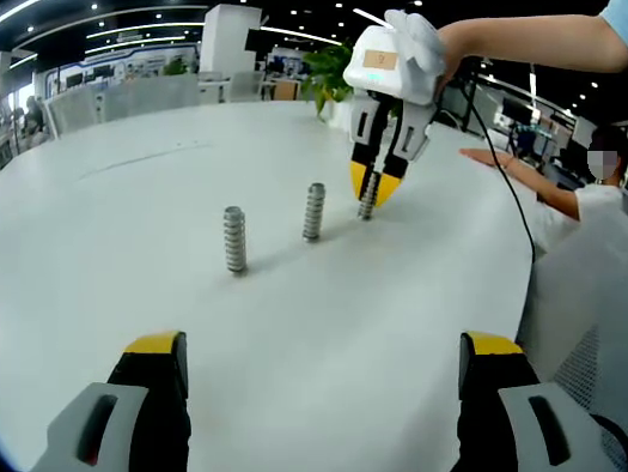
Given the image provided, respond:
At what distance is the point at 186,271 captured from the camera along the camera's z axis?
197 mm

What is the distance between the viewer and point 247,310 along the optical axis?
0.18 m

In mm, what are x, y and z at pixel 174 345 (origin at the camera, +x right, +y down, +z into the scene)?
(-55, 44, 82)

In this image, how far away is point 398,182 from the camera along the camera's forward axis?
0.824ft

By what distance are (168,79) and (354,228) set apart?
1029 mm

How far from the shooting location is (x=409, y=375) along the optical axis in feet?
0.47

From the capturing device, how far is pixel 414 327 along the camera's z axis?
7.03 inches

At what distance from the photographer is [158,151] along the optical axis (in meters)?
0.43

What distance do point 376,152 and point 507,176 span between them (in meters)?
0.70

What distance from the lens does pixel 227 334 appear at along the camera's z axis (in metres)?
0.16

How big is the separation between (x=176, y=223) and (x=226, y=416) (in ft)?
0.68

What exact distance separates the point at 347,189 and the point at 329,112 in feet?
1.48

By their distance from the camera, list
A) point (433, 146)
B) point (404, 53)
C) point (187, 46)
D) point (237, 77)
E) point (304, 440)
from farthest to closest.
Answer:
point (187, 46) → point (237, 77) → point (433, 146) → point (404, 53) → point (304, 440)

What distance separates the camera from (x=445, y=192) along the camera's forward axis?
420 millimetres

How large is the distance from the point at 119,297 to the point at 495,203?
0.61 meters

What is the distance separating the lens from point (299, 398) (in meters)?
0.13

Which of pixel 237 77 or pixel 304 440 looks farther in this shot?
pixel 237 77

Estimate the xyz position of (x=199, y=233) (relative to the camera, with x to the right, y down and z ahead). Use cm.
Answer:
(-11.8, -0.2, 24.1)

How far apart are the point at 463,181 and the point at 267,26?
20.448 ft

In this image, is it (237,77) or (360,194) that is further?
(237,77)

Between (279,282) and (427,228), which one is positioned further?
(427,228)

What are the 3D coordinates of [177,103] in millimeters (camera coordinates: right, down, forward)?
(-582, -553, 853)

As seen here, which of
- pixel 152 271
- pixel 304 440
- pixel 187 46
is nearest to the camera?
pixel 304 440
